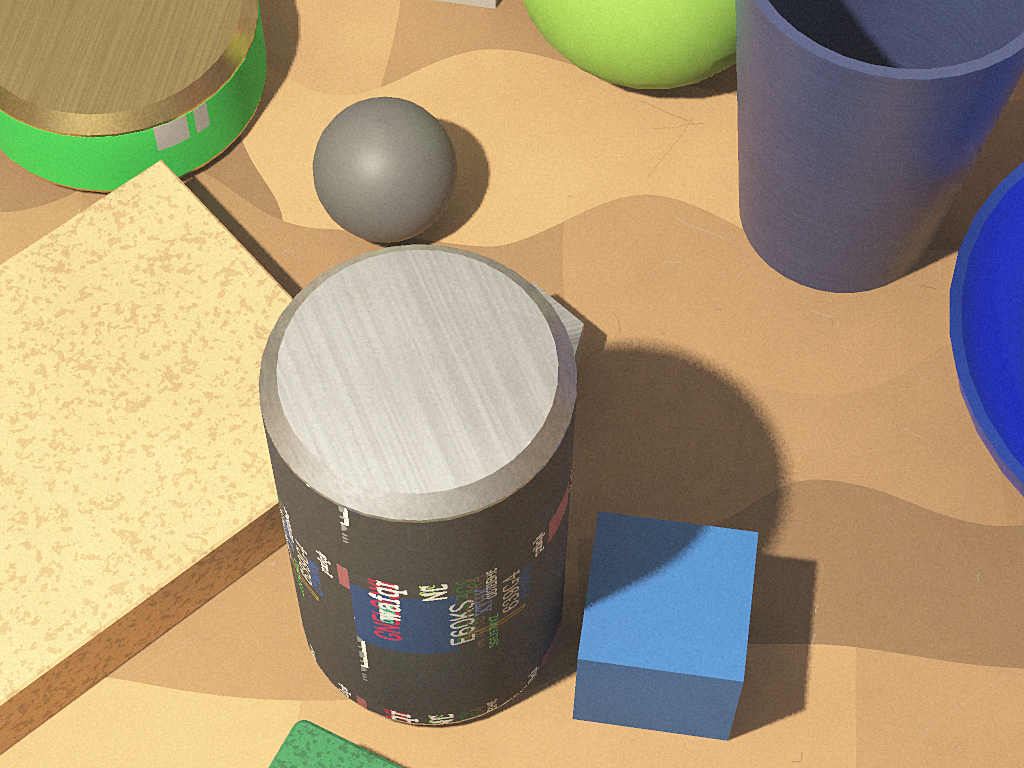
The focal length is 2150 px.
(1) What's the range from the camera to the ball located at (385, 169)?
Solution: 57 cm
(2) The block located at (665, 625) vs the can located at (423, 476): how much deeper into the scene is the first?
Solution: 7 cm
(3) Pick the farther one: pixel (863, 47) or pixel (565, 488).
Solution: pixel (863, 47)
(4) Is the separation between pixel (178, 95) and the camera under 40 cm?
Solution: no
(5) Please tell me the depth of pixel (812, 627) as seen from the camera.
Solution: 55 cm
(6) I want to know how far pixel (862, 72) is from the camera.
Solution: 50 cm
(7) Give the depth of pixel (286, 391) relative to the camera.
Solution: 44 cm
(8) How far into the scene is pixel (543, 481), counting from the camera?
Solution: 44 cm
